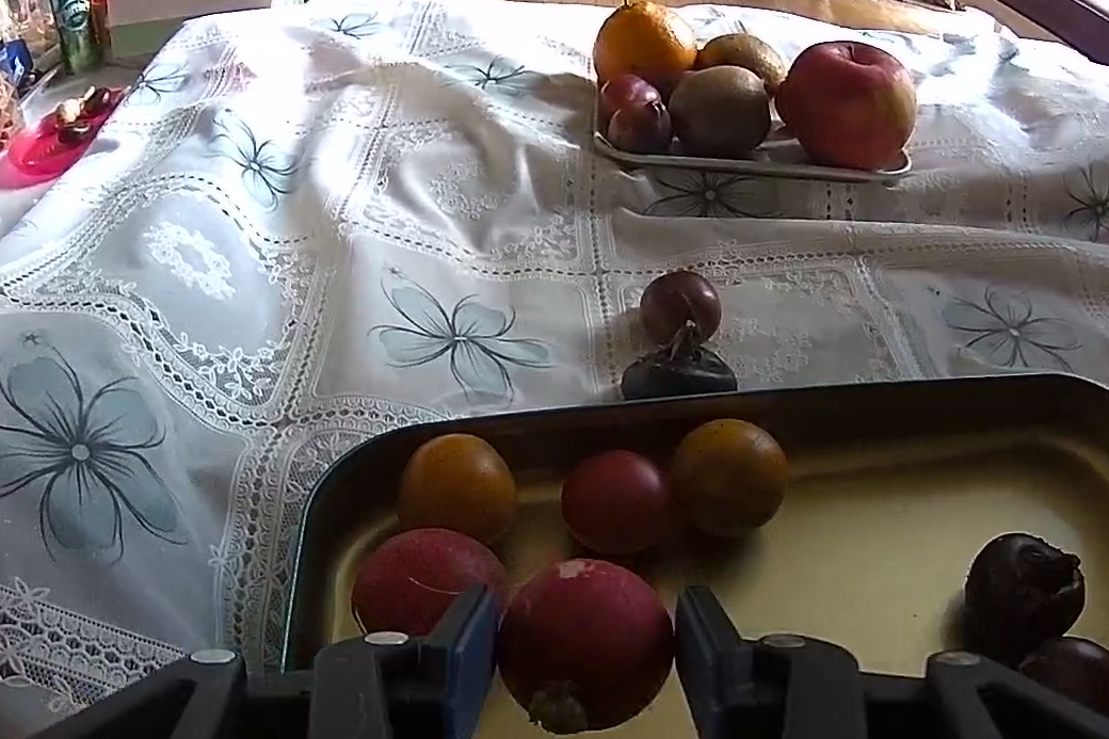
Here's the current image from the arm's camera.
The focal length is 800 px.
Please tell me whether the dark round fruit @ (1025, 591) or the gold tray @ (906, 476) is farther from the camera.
gold tray
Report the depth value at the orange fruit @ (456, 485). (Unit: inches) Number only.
9.5
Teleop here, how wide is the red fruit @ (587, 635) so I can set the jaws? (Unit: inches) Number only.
1.3
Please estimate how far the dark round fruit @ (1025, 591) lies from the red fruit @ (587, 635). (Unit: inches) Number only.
6.4
